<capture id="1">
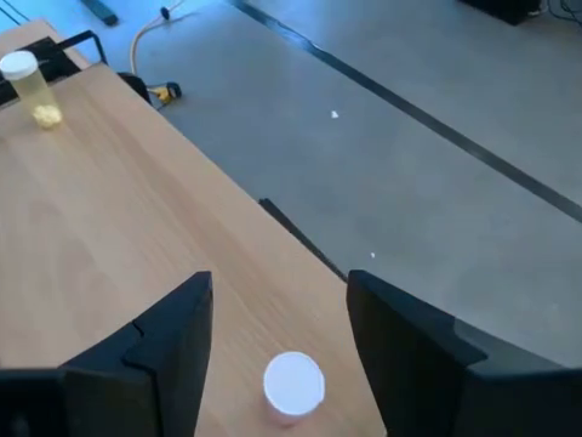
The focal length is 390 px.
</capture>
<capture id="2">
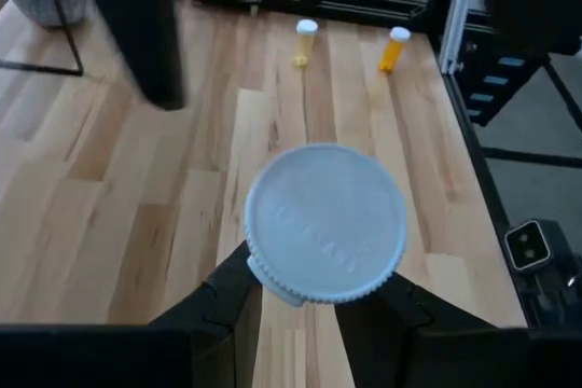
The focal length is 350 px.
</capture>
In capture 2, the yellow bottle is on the right.
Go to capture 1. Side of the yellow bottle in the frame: left.
